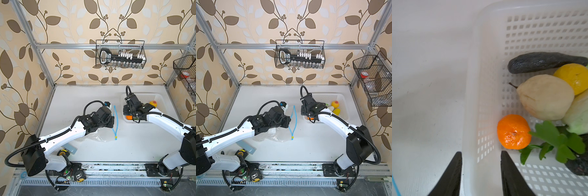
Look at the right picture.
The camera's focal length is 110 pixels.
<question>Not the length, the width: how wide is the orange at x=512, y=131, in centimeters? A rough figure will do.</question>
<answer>6 centimeters</answer>
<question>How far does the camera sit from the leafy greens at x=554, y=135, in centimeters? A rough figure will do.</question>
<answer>13 centimeters</answer>
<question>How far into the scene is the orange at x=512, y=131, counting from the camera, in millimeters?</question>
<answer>183 millimeters</answer>
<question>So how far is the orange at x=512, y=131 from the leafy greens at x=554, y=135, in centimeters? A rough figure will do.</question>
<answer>6 centimeters</answer>
